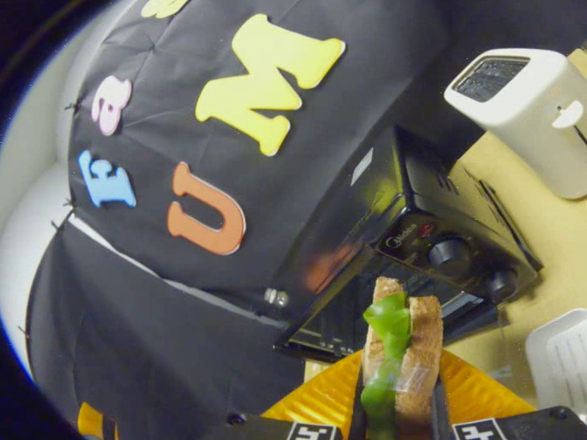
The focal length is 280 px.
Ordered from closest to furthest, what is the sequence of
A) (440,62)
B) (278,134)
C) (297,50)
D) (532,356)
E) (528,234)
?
1. (532,356)
2. (528,234)
3. (440,62)
4. (297,50)
5. (278,134)

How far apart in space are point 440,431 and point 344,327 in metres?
0.401

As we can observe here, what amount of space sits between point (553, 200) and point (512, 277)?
0.495 ft

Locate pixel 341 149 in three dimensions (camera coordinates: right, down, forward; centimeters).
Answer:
(10.3, -18.8, 62.1)

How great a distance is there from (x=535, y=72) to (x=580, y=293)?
25.3 centimetres

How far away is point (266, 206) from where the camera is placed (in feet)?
2.583

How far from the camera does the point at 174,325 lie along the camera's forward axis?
2.792 ft

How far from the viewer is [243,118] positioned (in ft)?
2.153

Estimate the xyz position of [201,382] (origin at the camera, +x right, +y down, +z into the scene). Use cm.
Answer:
(-43.4, 68.1, 87.3)

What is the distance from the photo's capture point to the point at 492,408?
0.051m

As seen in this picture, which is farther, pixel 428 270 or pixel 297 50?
pixel 297 50

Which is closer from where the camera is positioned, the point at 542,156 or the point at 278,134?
the point at 542,156

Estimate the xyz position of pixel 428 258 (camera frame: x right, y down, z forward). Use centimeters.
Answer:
(10.7, 3.5, 19.8)

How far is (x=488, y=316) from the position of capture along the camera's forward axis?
9.45 inches

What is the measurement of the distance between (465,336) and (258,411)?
0.970m

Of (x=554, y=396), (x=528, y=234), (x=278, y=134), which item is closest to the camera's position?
(x=554, y=396)

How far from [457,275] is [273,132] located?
1.892 ft

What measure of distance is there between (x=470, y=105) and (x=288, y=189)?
21.28 inches

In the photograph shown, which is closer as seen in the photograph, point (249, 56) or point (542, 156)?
point (542, 156)

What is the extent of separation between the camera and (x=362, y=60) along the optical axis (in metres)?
0.488

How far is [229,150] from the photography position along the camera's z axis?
717mm

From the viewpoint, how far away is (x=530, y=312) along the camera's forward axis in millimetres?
196

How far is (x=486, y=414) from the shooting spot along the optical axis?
50mm
